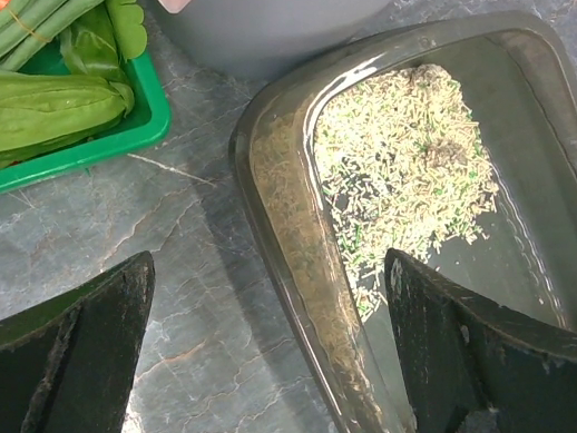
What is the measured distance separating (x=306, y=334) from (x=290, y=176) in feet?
0.324

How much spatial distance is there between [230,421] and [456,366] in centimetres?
26.4

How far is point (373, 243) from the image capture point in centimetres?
36.0

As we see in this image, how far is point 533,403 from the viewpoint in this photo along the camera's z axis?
68 millimetres

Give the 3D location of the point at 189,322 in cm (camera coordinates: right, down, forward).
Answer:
(-7.2, 7.7, 31.8)

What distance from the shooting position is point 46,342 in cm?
7.8

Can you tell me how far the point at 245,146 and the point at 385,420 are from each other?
7.27 inches

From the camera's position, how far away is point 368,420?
26.4 centimetres

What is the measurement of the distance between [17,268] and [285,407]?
0.216m

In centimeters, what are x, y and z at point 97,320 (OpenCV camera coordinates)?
(-4.5, 2.4, 10.1)

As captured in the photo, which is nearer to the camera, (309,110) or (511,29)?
(309,110)

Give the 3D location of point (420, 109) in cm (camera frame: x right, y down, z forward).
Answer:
(11.5, -9.4, 38.3)

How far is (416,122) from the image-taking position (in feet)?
1.254

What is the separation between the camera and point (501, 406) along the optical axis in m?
0.076

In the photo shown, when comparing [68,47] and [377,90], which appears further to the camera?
[377,90]

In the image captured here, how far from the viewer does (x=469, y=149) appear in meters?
0.393

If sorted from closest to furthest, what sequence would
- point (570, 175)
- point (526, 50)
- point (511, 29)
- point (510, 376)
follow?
point (510, 376) → point (511, 29) → point (526, 50) → point (570, 175)

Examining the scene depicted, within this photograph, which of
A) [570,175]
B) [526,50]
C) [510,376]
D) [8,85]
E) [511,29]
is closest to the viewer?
[510,376]

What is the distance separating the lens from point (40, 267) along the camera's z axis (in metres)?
0.295

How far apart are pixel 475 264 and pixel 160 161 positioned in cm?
27.9

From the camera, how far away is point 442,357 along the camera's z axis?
0.333 ft

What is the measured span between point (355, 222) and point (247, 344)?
0.129 m

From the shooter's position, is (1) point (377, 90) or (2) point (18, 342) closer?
(2) point (18, 342)
